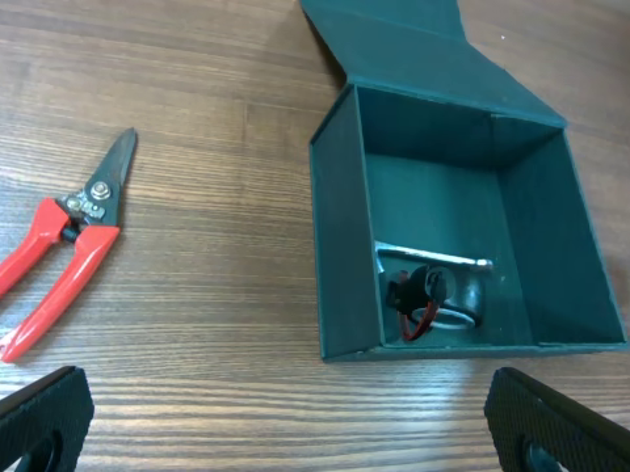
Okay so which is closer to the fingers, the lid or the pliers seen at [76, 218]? The pliers
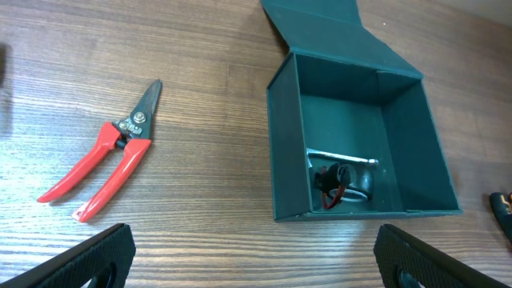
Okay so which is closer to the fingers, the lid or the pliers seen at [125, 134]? The pliers
